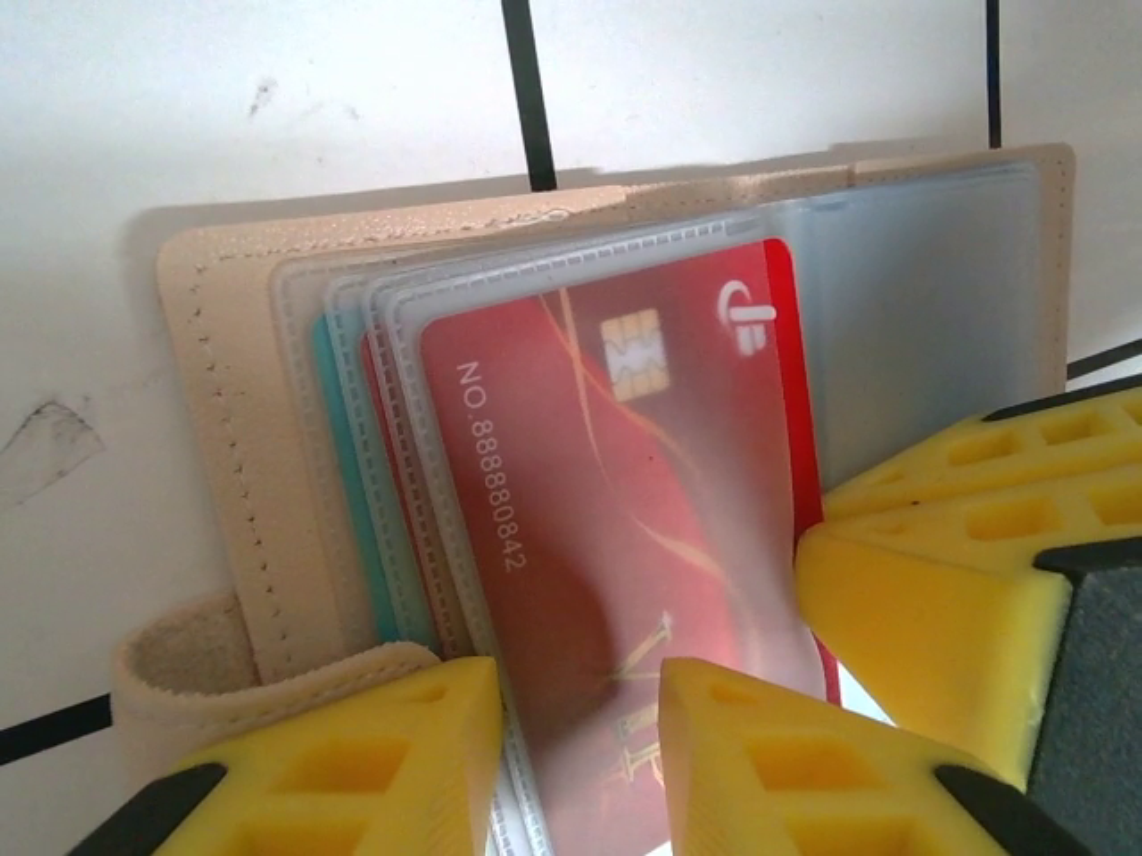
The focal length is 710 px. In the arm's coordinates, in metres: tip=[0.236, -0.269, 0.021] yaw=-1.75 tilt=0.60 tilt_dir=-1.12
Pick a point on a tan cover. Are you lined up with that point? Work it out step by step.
Tan cover: pixel (215, 411)
Spot straight below the gripper: (573, 685)
Offset right in the picture ≈ -0.041 m
Offset up in the picture ≈ 0.038 m
Picture right, in the arm's axes = (cos(yaw), sin(yaw)) = (cos(-1.75), sin(-1.75)) = (-0.178, -0.984)
Picture up, in the arm's axes = (-sin(yaw), cos(yaw)) = (0.984, -0.178)
Move = offset right · picture right + offset up · picture up = -0.041 · (-0.178, -0.984) + 0.038 · (0.984, -0.178) = (0.045, 0.034) m
New position = tip + move = (0.236, -0.269) + (0.045, 0.034) = (0.281, -0.235) m
Length of the move = √(0.045² + 0.034²) = 0.056 m
Lined up (within 0.02 m)? 0.056 ≥ 0.02, so no
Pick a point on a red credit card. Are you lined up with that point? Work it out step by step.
Red credit card: pixel (607, 482)
Spot straight below the gripper: (573, 685)
Offset right in the picture ≈ 0.004 m
Offset up in the picture ≈ 0.027 m
Picture right, in the arm's axes = (cos(yaw), sin(yaw)) = (cos(-1.75), sin(-1.75)) = (-0.178, -0.984)
Picture up, in the arm's axes = (-sin(yaw), cos(yaw)) = (0.984, -0.178)
Move = offset right · picture right + offset up · picture up = 0.004 · (-0.178, -0.984) + 0.027 · (0.984, -0.178) = (0.026, -0.009) m
New position = tip + move = (0.236, -0.269) + (0.026, -0.009) = (0.262, -0.278) m
Length of the move = √(0.026² + (-0.009)²) = 0.028 m
Lined up (within 0.02 m)? 0.028 ≥ 0.02, so no
